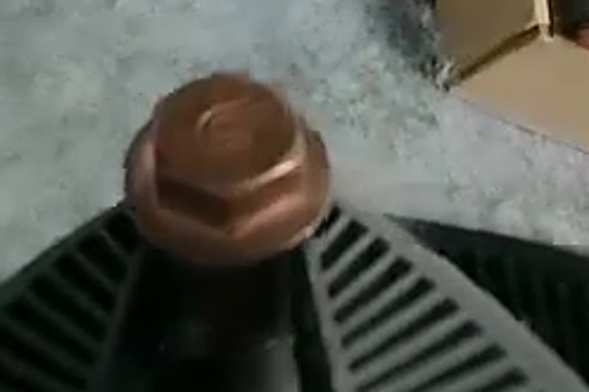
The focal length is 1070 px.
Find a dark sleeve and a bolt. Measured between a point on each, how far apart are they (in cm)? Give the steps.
Dark sleeve: pixel (224, 352), depth ~ 12.3 cm
Bolt: pixel (224, 169), depth ~ 11.3 cm
Difference in the image plane ~ 2.2 cm
Depth difference = 12.3 - 11.3 = 1.0 cm
Total distance = sqrt(difference in the image plane**2 + depth difference**2) = sqrt(2.2**2 + 1.0**2) = 2.4 cm
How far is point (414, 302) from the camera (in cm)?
10.4
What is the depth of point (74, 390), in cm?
9.5
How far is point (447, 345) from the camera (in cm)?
9.7
